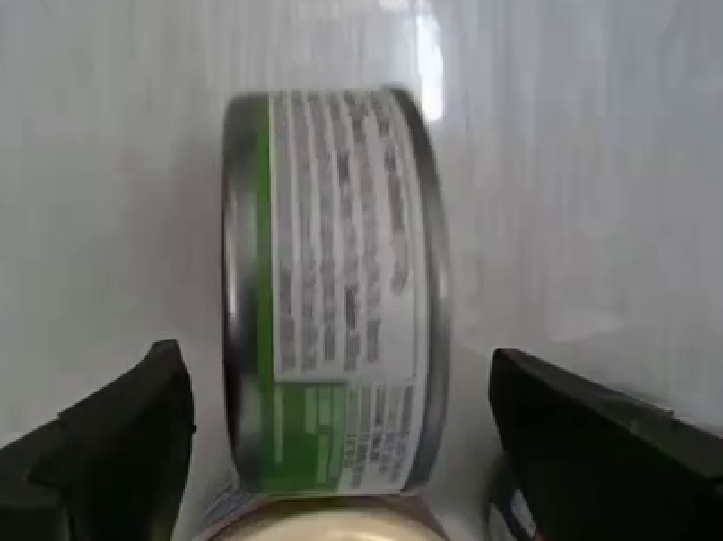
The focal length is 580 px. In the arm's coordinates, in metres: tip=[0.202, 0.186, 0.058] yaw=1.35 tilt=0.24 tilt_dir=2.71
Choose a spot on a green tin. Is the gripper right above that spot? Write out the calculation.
Green tin: at (338, 287)
Spot straight below the gripper: (350, 366)
Offset right in the picture ≈ -0.005 m
Offset up in the picture ≈ 0.019 m
Picture right, in the arm's axes = (cos(yaw), sin(yaw)) = (cos(1.35), sin(1.35)) = (0.219, 0.976)
Picture up, in the arm's axes = (-sin(yaw), cos(yaw)) = (-0.976, 0.219)
Move = offset right * picture right + offset up * picture up = -0.005 * (0.219, 0.976) + 0.019 * (-0.976, 0.219) = (-0.020, -0.001) m
New position = tip + move = (0.202, 0.186) + (-0.020, -0.001) = (0.182, 0.185) m
Distance to move = sqrt((-0.020)^2 + (-0.001)^2) = 0.02002 m
Lined up (within 0.02 m)? 0.02002 >= 0.02, so no
